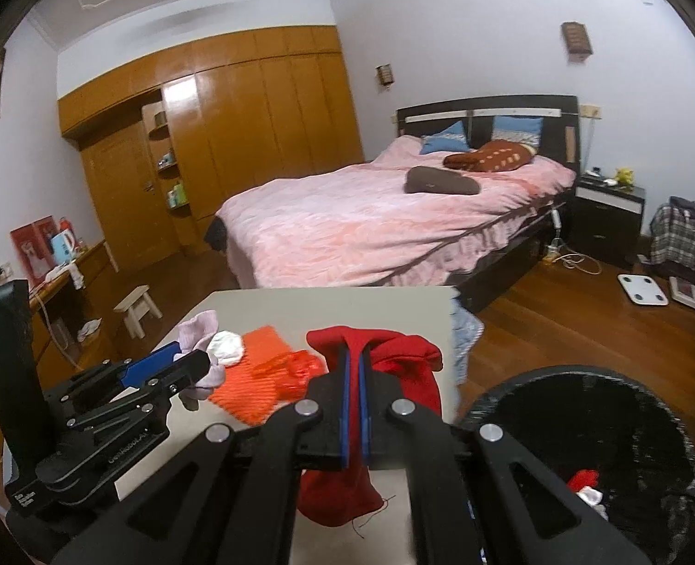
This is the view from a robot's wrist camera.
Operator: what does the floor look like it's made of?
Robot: It looks like brown wood planks.
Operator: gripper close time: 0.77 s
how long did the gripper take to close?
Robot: 0.77 s
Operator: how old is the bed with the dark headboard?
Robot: Can't tell the bed's age from a photo.
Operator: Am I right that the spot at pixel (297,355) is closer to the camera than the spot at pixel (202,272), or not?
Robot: Yes.
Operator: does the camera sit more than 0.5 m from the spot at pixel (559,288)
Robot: Yes.
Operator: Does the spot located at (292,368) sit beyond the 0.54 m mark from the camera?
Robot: No.
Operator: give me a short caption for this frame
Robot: Robot gripper holding red cloth in a bedroom
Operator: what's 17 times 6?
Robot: 102
